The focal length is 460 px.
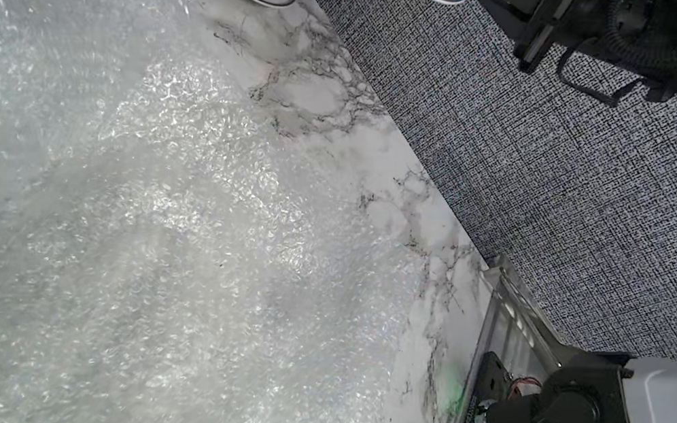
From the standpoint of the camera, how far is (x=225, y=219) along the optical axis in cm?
34.6

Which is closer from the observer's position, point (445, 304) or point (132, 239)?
point (132, 239)

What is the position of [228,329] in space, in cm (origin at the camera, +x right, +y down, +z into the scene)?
(-7.6, 7.6, 30.8)

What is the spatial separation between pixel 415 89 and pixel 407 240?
0.240 metres

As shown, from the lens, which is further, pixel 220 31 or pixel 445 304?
pixel 445 304

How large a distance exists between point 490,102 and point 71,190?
546 mm

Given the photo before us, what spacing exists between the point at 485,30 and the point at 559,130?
0.159 meters

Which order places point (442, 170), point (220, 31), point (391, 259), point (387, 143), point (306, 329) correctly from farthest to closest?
point (442, 170), point (387, 143), point (391, 259), point (220, 31), point (306, 329)

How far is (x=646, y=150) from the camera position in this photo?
1.962 ft

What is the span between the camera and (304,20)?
580 millimetres

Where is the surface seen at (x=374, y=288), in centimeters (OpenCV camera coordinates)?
(3.4, 7.1, 45.4)

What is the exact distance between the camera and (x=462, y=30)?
623mm

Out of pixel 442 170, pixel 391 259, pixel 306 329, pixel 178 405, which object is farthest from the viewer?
pixel 442 170

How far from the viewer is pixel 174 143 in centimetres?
33.9

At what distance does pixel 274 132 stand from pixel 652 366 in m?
0.361

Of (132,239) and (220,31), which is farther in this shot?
(220,31)

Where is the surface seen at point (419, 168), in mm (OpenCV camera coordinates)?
(111, -55, 646)

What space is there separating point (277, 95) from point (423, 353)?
29.2 cm

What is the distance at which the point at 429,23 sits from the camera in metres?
0.636

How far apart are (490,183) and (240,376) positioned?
504mm

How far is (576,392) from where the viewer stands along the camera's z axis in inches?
15.16

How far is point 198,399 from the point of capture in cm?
27.4

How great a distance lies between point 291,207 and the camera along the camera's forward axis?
410 mm
